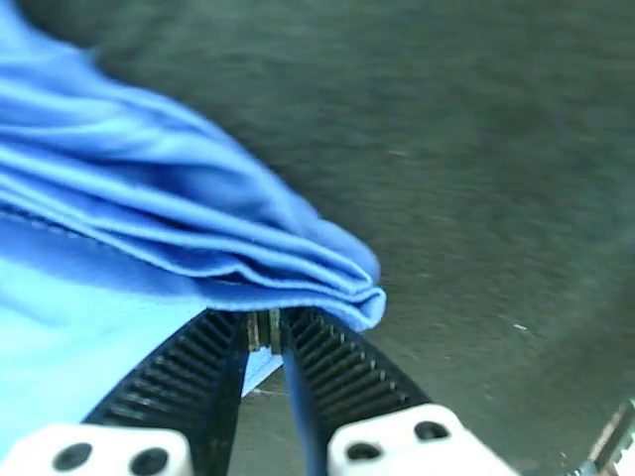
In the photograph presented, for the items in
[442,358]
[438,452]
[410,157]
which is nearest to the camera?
[438,452]

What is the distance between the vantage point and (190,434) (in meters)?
0.076

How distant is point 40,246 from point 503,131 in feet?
0.371

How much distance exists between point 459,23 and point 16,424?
192mm

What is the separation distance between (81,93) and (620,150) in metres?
0.117

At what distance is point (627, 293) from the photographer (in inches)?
5.07

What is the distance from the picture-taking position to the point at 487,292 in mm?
130

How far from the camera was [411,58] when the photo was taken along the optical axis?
0.089 m

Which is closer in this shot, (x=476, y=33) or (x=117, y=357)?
(x=476, y=33)

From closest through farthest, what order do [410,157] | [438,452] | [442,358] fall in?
[438,452] → [410,157] → [442,358]

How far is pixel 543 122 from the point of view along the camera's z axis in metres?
0.097

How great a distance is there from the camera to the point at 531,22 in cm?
8.5

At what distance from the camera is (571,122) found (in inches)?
3.83

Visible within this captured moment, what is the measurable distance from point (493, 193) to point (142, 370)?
0.088 meters

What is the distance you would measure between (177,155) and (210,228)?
0.020 m

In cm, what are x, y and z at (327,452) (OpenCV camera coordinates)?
(0.4, 3.7, 7.6)

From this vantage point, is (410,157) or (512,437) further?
(512,437)

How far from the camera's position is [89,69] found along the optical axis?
0.091 metres

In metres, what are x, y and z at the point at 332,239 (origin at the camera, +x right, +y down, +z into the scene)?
(0.007, 0.002, 0.115)

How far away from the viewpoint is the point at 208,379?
0.092 m

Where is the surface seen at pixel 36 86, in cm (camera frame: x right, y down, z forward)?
(-5.4, -2.9, 9.1)

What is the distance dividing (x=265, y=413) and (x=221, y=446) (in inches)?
3.06
